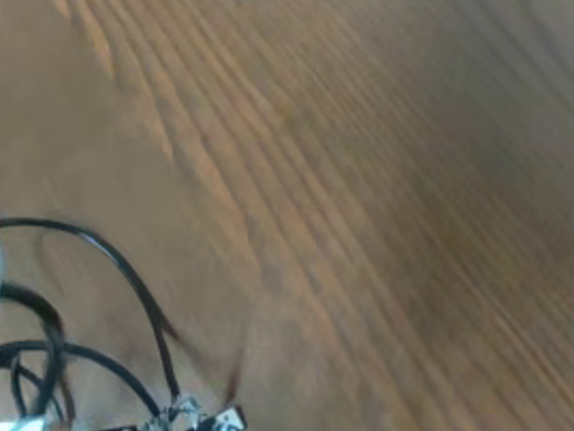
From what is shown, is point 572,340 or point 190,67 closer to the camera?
point 572,340

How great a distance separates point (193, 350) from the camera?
1.213 feet

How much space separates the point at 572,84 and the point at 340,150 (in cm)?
13.6

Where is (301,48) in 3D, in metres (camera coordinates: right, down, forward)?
(0.007, -0.104, 0.443)

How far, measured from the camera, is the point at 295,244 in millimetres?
393

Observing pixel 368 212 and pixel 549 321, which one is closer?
pixel 549 321

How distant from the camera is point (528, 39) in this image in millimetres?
441

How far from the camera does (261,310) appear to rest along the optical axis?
1.240 ft

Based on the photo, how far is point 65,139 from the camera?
0.422 meters

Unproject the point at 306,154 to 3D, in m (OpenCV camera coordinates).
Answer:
(0.009, -0.035, 0.414)

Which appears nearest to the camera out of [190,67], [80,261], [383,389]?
[383,389]

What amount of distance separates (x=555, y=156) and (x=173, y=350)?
23.6cm

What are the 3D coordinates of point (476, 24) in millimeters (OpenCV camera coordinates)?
(111, -114, 446)

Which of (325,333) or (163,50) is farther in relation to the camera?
(163,50)

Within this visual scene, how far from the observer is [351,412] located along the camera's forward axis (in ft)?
1.171

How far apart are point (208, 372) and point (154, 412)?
0.036m

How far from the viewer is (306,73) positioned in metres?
0.436

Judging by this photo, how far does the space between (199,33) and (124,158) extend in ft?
0.325

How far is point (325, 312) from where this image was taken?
0.378 meters

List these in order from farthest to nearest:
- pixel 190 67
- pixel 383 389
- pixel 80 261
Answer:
pixel 190 67
pixel 80 261
pixel 383 389

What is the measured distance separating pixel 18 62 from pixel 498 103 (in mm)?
301

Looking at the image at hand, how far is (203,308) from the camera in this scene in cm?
37.9

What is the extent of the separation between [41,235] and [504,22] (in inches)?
12.04
